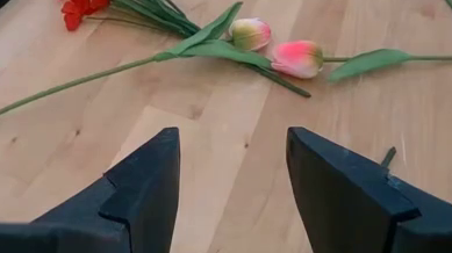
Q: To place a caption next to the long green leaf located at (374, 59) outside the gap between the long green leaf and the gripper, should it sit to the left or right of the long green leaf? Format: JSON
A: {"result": "right"}
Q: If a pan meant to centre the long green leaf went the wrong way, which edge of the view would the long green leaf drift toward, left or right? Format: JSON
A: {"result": "right"}
